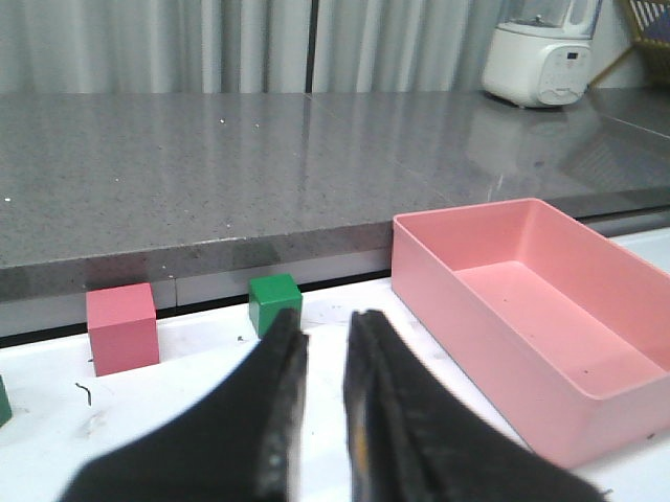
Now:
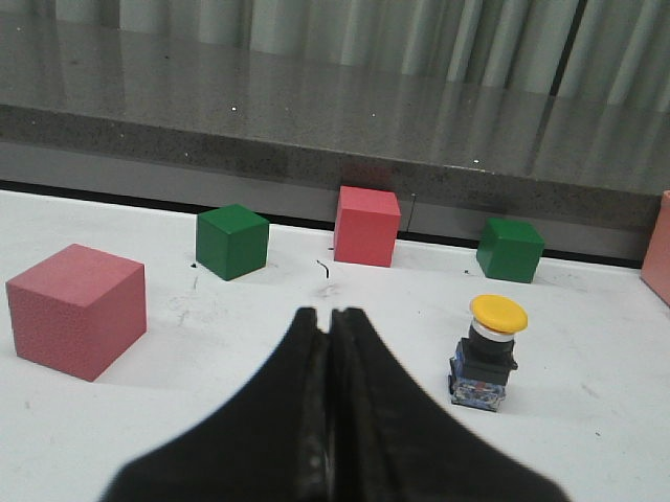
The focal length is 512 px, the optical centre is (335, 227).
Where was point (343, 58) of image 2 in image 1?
[83, 85]
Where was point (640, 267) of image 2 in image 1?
[391, 276]
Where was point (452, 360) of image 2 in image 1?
hidden
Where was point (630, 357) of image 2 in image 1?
hidden
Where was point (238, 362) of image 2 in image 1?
out of view
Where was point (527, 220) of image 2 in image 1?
[287, 268]
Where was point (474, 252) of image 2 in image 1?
[247, 309]
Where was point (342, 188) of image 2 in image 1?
[89, 296]
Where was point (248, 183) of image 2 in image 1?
out of view
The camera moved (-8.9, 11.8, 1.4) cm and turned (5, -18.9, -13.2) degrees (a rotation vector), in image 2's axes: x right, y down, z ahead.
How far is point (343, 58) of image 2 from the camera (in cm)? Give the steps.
In image 1: (83, 85)
Lens distortion: small
Without the rotation = (83, 85) rotated by (-5, 18.9, 13.2) degrees = (300, 113)
Parallax in y = 113 − 58 = 55 px
Pixels from centre = 113 − 227 = -114 px
Depth = (focal length × move down − pixels from centre × move ahead) ÷ parallax = (512 × 11.8 − (-114) × 1.4) ÷ 55 = (6041.6 − (-159.6)) ÷ 55 = 6201.2 ÷ 55 = 112.7 cm
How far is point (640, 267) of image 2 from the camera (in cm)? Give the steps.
In image 1: (391, 276)
Lens distortion: small
Without the rotation = (391, 276) rotated by (-5, 18.9, 13.2) degrees = (556, 362)
Parallax in y = 362 − 267 = 95 px
Pixels from centre = 362 − 227 = 135 px
Depth = (focal length × move down − pixels from centre × move ahead) ÷ parallax = (512 × 11.8 − 135 × 1.4) ÷ 95 = (6041.6 − 189) ÷ 95 = 5852.6 ÷ 95 = 61.6 cm
